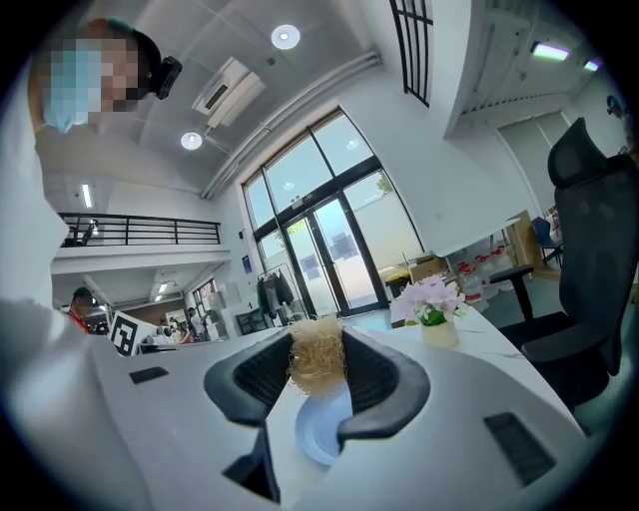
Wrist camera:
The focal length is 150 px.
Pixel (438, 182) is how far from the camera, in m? 1.802 m
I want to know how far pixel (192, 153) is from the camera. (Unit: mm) 3269 mm
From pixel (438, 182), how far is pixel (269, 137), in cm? 396.3 cm
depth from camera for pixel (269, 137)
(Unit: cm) 328.5 cm
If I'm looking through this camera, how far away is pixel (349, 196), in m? 2.841 m
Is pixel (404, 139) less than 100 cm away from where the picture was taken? No
